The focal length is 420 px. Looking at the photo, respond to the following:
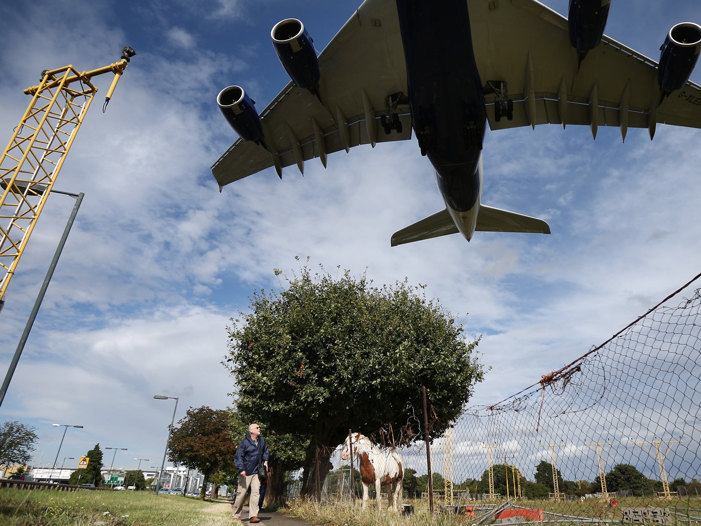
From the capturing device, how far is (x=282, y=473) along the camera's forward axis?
23.6 m

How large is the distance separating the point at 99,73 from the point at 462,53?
47.3ft

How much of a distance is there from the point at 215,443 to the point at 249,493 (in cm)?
2641

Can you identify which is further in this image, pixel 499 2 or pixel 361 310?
pixel 361 310

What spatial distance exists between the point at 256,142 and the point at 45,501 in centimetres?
807

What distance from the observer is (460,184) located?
9.64 m

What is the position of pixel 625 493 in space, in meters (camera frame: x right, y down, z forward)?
(3.84, 3.21, 5.77)

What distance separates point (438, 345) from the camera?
633 inches

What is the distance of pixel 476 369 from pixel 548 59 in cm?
1175

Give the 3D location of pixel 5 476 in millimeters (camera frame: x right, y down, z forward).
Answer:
(-38257, 23675, 48531)

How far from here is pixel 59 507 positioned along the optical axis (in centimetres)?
647

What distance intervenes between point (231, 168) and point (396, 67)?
5.26 m

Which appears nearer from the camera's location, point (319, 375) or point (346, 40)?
point (346, 40)

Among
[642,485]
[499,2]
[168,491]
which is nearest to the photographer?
[642,485]

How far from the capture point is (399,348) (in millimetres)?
14746

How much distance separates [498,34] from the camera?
9022 mm

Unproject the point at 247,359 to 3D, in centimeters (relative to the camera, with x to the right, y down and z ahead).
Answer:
(-400, 375, 1666)

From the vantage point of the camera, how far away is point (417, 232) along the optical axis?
44.5 feet

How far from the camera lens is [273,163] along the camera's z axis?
38.5 ft

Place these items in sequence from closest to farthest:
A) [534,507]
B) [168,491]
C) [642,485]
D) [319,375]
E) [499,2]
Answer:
1. [642,485]
2. [499,2]
3. [534,507]
4. [319,375]
5. [168,491]

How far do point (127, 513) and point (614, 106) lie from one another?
44.4 ft

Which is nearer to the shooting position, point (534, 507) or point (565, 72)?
point (565, 72)

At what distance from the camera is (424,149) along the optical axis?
8720 mm
